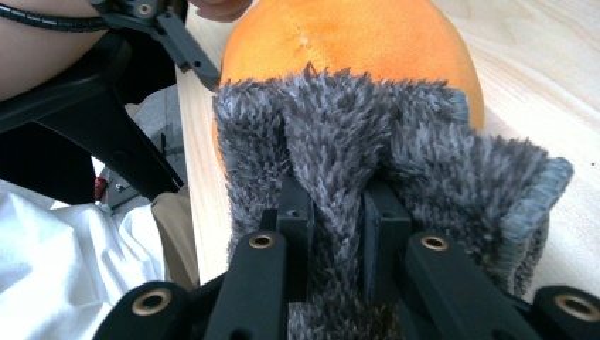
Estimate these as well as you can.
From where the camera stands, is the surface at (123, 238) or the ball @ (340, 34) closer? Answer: The ball @ (340, 34)
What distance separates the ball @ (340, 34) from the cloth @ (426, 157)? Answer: 63 millimetres
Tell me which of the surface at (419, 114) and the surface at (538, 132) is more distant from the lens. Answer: The surface at (538, 132)
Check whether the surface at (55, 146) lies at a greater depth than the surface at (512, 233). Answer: Yes
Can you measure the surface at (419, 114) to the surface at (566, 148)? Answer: 116 millimetres
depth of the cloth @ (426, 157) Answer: 77 millimetres
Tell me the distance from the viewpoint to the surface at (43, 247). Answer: 281 millimetres
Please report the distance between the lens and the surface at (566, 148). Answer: 147 millimetres
